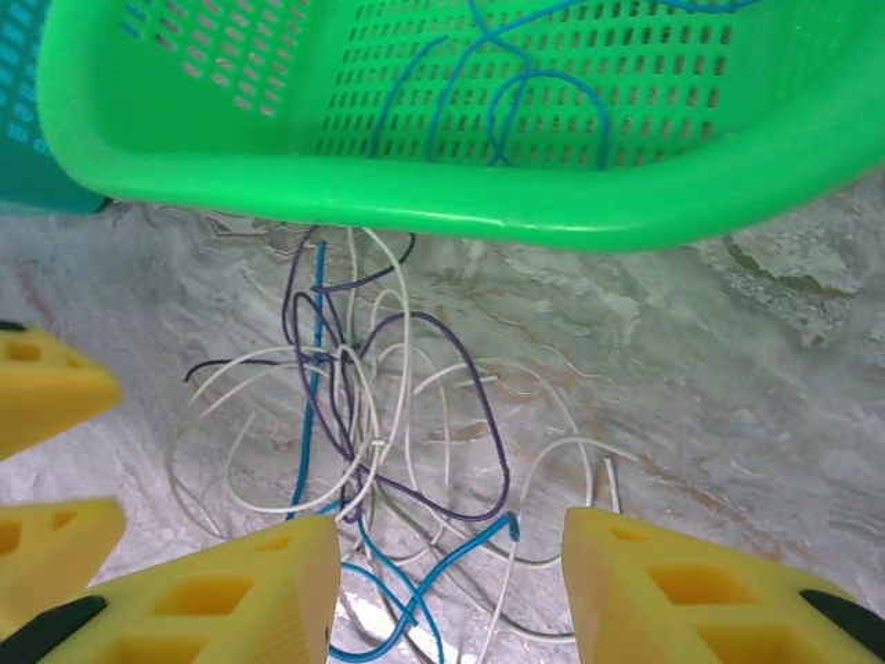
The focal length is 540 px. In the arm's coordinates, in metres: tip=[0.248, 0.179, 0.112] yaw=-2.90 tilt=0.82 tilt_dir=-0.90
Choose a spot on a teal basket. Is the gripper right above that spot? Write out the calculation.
Teal basket: at (35, 180)
Where the gripper would land: (571, 513)
Offset right in the image ≈ -0.248 m
Offset up in the image ≈ 0.164 m
Image right, in the arm's axes = (cos(yaw), sin(yaw)) = (cos(-2.90), sin(-2.90)) = (-0.971, -0.239)
Image up, in the arm's axes = (-sin(yaw), cos(yaw)) = (0.239, -0.971)
Move = offset right × image right + offset up × image up = -0.248 × (-0.971, -0.239) + 0.164 × (0.239, -0.971) = (0.280, -0.100) m
Target = tip + move = (0.248, 0.179) + (0.280, -0.100) = (0.528, 0.079) m
Length of the move = √(0.280² + (-0.100)²) = 0.297 m
Lined up (within 0.02 m)? 0.297 ≥ 0.02, so no
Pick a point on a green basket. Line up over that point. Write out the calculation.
Green basket: at (226, 104)
Where the gripper would land: (571, 513)
Offset right in the image ≈ -0.123 m
Offset up in the image ≈ 0.169 m
Image right, in the arm's axes = (cos(yaw), sin(yaw)) = (cos(-2.90), sin(-2.90)) = (-0.971, -0.239)
Image up, in the arm's axes = (-sin(yaw), cos(yaw)) = (0.239, -0.971)
Move = offset right × image right + offset up × image up = -0.123 × (-0.971, -0.239) + 0.169 × (0.239, -0.971) = (0.160, -0.135) m
Target = tip + move = (0.248, 0.179) + (0.160, -0.135) = (0.408, 0.044) m
Length of the move = √(0.160² + (-0.135)²) = 0.209 m
Lined up before moving (within 0.02 m)? 0.209 ≥ 0.02, so no
